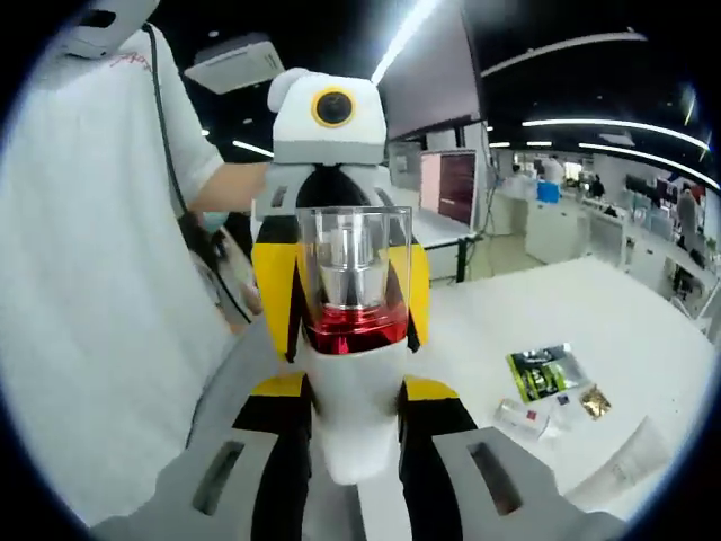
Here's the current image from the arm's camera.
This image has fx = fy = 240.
depth from camera for the surface at (521, 107) Answer: Approximately 310.9 centimeters.
Is the camera closer to the surface at (519, 349) than to the surface at (370, 273)? Answer: No
Depth estimate for the surface at (518, 345), please. Answer: Close to 37.9 centimeters.
For the surface at (303, 191) and the surface at (390, 395), which is farther from the camera? Answer: Looks like the surface at (303, 191).
How far back from the lens is the surface at (327, 388)? Answer: Looks like 8.2 centimeters.
In the actual world, the surface at (390, 395) is how far from the surface at (303, 191)? Answer: I get 12.2 centimeters.
Roughly how far is the surface at (521, 107) from the surface at (519, 349) in the actual scene? Answer: I get 537.7 centimeters.
Find the real distance, not the image one, between the surface at (518, 345) and the surface at (370, 273). Answer: approx 46.4 centimeters
